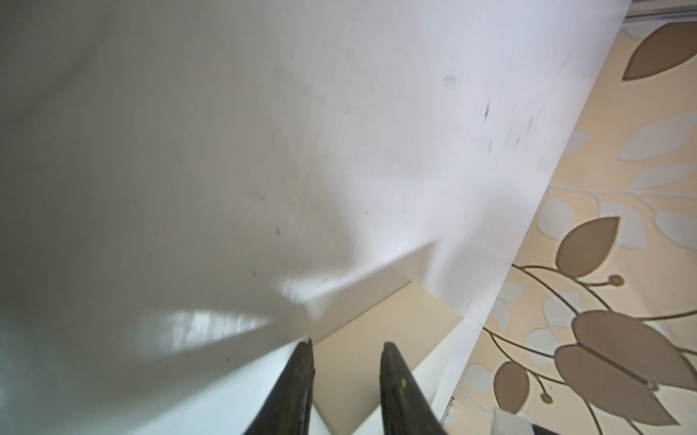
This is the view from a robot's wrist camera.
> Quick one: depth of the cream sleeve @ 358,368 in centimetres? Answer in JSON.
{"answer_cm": 10.5}
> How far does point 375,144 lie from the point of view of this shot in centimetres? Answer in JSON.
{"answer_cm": 8.9}
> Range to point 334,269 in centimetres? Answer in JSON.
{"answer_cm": 10.0}
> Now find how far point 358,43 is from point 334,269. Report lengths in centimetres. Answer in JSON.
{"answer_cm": 7.4}
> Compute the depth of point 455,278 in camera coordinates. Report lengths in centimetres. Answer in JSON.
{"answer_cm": 22.2}
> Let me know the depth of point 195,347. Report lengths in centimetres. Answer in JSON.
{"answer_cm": 7.1}
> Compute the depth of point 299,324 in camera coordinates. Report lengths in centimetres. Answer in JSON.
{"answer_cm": 9.8}
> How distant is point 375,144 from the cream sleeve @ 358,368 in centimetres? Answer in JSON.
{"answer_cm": 8.8}
